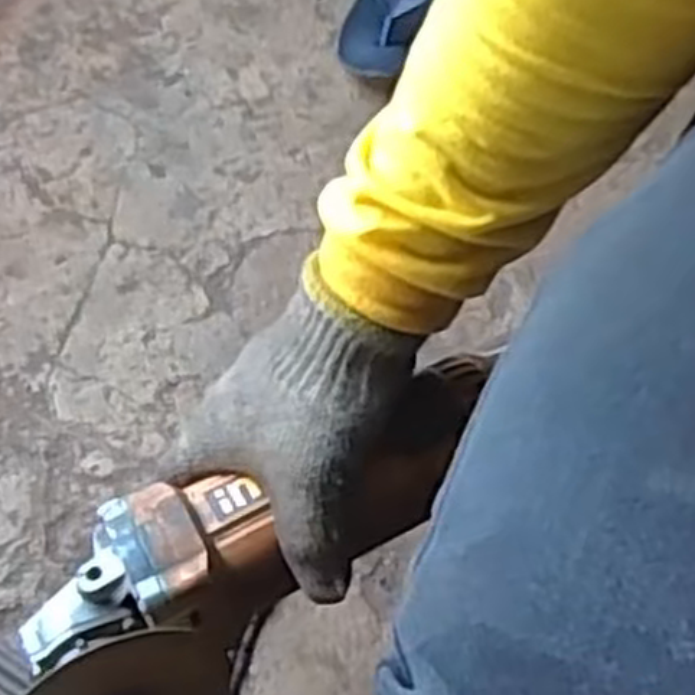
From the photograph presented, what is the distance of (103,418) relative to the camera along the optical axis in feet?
2.131

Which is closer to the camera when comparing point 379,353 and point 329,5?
point 379,353

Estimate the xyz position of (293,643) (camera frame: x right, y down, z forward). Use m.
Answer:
(-0.031, 0.165, 0.599)

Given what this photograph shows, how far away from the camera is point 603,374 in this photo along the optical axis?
0.743 feet

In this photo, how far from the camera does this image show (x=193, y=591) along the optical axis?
0.445 meters

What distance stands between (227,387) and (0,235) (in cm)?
30.9

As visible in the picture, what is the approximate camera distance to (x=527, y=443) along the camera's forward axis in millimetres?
230

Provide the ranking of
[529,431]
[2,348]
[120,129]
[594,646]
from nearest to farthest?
[594,646] < [529,431] < [2,348] < [120,129]

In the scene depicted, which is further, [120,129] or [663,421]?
[120,129]

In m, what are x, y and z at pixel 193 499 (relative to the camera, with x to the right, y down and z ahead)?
(-0.068, 0.067, 0.472)

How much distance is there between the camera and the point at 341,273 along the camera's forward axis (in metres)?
0.442

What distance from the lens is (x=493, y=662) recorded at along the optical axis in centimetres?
19.4

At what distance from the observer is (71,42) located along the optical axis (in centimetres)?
79.1

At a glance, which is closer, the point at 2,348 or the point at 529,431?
the point at 529,431

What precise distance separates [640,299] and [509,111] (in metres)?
0.170

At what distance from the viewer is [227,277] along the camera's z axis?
0.702 meters

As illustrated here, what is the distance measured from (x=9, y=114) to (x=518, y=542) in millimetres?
646

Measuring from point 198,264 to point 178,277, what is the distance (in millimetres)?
16

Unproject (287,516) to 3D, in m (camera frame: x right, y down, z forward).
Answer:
(-0.025, 0.070, 0.445)

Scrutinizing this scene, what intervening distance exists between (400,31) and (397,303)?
395 mm

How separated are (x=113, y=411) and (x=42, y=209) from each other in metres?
0.162

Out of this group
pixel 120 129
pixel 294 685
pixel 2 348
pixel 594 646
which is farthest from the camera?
pixel 120 129

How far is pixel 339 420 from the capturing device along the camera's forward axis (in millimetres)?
442
